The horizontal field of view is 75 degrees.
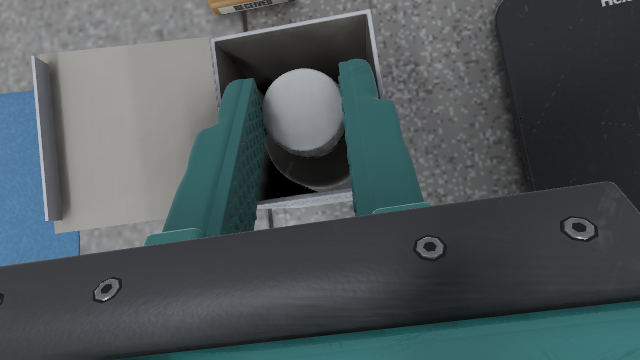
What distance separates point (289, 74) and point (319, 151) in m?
0.029

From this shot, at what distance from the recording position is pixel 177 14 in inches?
12.23

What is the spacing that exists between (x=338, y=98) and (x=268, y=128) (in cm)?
2.7

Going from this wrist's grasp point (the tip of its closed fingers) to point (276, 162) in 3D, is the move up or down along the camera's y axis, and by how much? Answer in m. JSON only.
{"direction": "down", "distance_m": 0.023}

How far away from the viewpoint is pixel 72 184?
5.52 inches

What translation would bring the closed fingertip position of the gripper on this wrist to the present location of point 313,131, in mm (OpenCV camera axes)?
(4, 14, -5)

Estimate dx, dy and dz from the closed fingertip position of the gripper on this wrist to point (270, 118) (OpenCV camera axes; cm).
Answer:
(-1.1, 0.9, -0.3)

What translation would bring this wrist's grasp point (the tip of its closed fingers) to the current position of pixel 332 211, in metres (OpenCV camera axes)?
(0.015, 0.053, 0.139)

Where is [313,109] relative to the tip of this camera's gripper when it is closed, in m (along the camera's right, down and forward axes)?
(0.004, 0.006, -0.005)

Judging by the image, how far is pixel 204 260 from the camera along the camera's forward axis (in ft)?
0.218

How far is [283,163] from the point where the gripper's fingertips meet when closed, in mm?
42

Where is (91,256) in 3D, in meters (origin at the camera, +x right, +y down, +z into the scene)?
(-0.040, 0.013, 0.072)

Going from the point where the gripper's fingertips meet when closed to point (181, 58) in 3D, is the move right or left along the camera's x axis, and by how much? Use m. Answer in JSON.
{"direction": "left", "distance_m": 0.042}

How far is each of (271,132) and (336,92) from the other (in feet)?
0.088

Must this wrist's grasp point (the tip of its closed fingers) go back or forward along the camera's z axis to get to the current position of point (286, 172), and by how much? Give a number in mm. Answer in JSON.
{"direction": "forward", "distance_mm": 38}

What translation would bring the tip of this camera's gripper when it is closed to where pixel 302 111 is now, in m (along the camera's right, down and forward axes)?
(0.001, 0.007, -0.004)

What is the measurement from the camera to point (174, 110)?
0.145 m

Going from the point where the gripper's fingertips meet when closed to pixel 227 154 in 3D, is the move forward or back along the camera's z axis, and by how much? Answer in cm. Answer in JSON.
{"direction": "back", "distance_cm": 3.8}

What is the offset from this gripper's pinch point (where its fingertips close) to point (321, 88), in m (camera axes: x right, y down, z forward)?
(0.007, -0.001, -0.004)

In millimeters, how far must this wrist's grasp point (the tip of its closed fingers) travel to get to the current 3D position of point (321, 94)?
9
